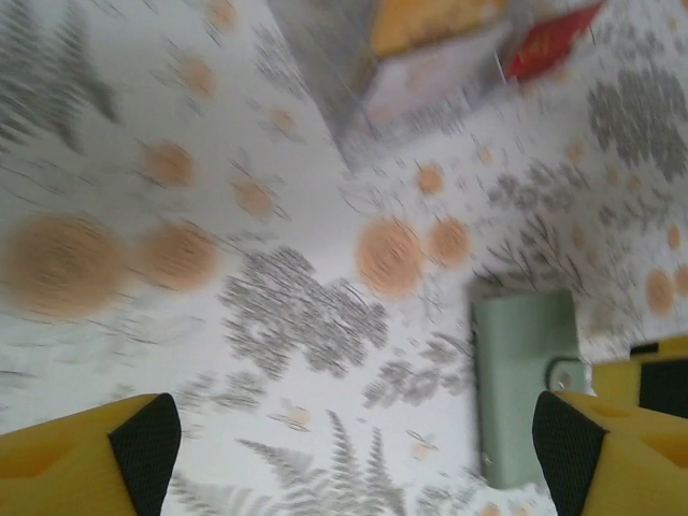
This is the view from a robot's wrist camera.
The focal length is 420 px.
1. Spatially speaking, is the red card on the right-hand side of the gripper?
Yep.
2. Is the holder @ (525, 376) positioned on the left of my jaws?
Nope.
3. Does pushing the gripper 0.1 meters ahead make its fingertips overshoot the red card?
Nope.
4. Tell me whether the red card needs to go down or up in the image to reach the holder @ (525, 376).
Down.
